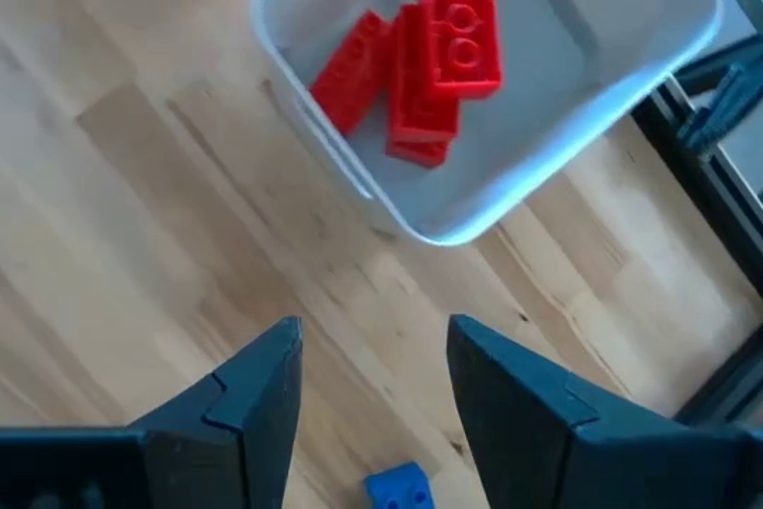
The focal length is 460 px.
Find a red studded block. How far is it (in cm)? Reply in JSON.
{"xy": [464, 77], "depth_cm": 21.2}
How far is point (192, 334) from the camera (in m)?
0.253
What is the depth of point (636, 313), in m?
0.300
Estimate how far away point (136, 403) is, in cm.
24.7
